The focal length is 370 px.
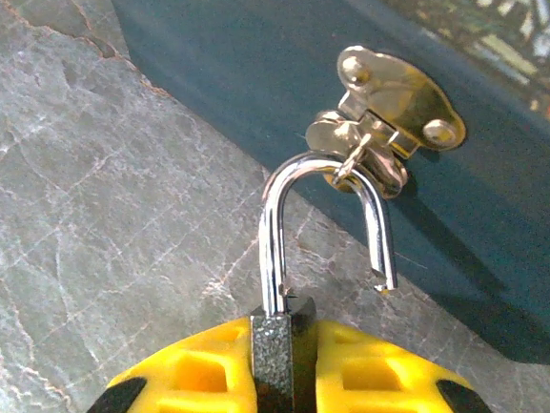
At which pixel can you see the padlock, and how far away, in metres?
(282, 325), 0.070 metres

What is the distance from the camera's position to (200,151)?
118mm

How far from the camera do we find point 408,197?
0.081m

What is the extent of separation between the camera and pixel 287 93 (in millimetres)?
83

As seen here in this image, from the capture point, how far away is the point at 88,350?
3.83 inches

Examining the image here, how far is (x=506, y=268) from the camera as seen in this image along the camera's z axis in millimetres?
77

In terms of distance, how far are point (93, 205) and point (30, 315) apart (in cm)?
3.2

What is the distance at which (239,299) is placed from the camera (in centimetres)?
10.6

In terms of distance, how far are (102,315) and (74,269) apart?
1.5cm

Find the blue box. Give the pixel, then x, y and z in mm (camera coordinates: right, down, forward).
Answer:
[267,58], at (-2, -31, 79)

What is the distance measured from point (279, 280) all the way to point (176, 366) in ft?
0.082

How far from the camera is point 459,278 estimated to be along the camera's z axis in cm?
9.3

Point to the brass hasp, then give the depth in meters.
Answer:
(391, 115), 0.064 meters

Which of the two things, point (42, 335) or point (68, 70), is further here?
point (68, 70)

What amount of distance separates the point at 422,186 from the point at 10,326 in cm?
10.5

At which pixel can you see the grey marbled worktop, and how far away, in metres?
(95,211), 0.108 metres

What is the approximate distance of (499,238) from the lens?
7.1 cm

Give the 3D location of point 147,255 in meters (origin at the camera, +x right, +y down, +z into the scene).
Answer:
(-0.036, 0.014, 0.106)

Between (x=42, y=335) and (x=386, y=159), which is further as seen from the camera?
(x=42, y=335)

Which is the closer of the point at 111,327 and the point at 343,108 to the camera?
the point at 343,108

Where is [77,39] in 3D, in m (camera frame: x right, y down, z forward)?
(-0.066, -0.056, 0.125)
